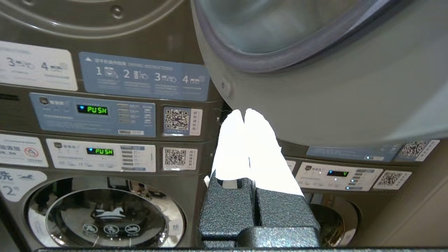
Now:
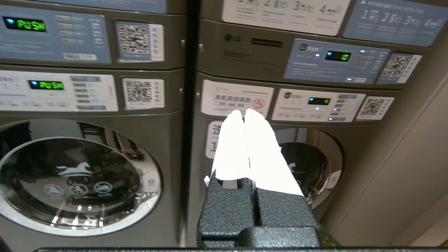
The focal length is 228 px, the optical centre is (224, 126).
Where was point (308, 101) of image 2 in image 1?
[327, 173]
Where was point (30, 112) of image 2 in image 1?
[83, 170]
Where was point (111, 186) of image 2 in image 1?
[139, 228]
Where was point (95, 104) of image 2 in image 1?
[137, 166]
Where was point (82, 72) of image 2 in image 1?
[130, 143]
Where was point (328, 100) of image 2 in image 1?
[346, 173]
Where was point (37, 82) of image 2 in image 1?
[93, 149]
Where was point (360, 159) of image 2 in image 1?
[376, 220]
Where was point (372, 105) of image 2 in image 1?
[390, 178]
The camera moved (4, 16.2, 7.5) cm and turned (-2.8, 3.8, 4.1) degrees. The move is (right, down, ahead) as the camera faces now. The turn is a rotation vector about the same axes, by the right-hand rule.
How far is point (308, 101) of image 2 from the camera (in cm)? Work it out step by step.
In image 1: (327, 173)
Lens distortion: small
With the camera's turn undone = (327, 173) rotated by (2.8, -3.8, -4.1) degrees = (311, 154)
Disparity in y = 154 − 101 = 53 px
Pixels from centre = 154 − 126 = 28 px
Depth = (focal length × move down − pixels from centre × move ahead) ÷ disparity = (228 × 16.2 − 28 × 7.5) ÷ 53 = (3693.6 − 210) ÷ 53 = 3483.6 ÷ 53 = 65.7 cm
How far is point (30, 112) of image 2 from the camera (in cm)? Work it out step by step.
In image 1: (83, 170)
Lens distortion: small
With the camera's turn undone = (83, 170) rotated by (2.8, -3.8, -4.1) degrees = (66, 171)
Disparity in y = 171 − 112 = 59 px
Pixels from centre = 171 − 126 = 45 px
Depth = (focal length × move down − pixels from centre × move ahead) ÷ disparity = (228 × 16.2 − 45 × 7.5) ÷ 59 = (3693.6 − 337.5) ÷ 59 = 3356.1 ÷ 59 = 56.9 cm
